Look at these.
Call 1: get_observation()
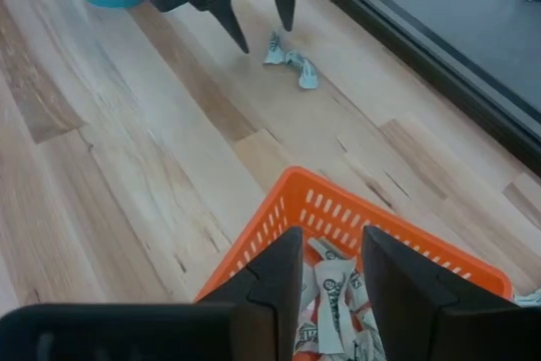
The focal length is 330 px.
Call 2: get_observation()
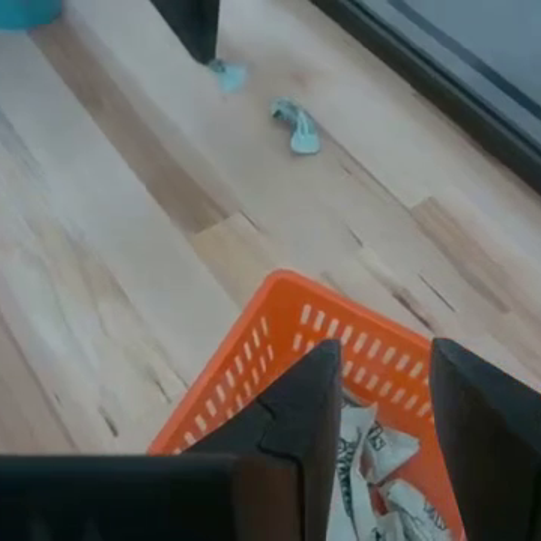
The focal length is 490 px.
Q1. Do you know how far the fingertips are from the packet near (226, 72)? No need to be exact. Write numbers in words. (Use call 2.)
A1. thirty-three centimetres

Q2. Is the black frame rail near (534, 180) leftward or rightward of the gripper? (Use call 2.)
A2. right

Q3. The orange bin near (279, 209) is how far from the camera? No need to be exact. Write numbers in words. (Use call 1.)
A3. twenty-two centimetres

